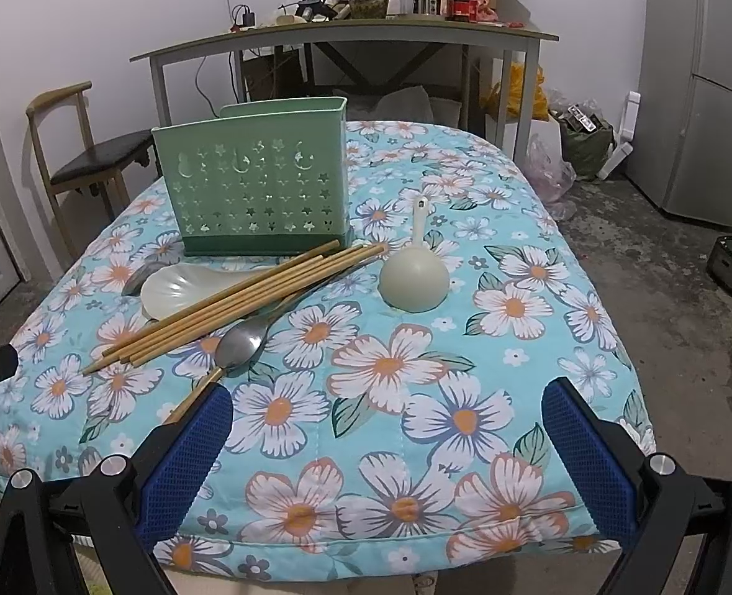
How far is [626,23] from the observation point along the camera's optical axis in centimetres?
134.3

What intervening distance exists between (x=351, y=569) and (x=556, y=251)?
33.2 centimetres

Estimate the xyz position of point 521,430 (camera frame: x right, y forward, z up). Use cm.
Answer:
(9.4, 21.2, -8.3)

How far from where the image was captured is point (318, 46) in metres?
1.577

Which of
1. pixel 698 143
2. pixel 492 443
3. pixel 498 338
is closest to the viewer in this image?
pixel 492 443

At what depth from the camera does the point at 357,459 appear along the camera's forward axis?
20.5 centimetres

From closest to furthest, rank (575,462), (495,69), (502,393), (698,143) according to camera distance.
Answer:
(575,462)
(502,393)
(698,143)
(495,69)

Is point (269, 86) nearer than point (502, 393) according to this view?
No

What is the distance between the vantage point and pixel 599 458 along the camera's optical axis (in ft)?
0.229

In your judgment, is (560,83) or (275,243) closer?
(275,243)

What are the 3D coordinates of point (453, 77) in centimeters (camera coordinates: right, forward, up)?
(42.7, 164.0, 108.9)

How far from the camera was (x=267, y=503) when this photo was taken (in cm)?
18.6

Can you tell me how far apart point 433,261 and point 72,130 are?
5.210 feet

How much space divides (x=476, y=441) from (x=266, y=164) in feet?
0.897

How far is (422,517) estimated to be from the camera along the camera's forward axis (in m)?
0.187

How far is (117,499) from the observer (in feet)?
0.181

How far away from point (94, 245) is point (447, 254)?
1.421 ft

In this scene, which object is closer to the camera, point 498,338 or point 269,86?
point 498,338

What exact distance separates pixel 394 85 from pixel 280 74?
0.550m

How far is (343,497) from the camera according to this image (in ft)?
0.628

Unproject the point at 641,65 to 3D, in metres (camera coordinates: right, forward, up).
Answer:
(1.557, 1.442, 1.306)

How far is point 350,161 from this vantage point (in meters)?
0.545

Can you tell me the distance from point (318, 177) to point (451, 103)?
1258mm
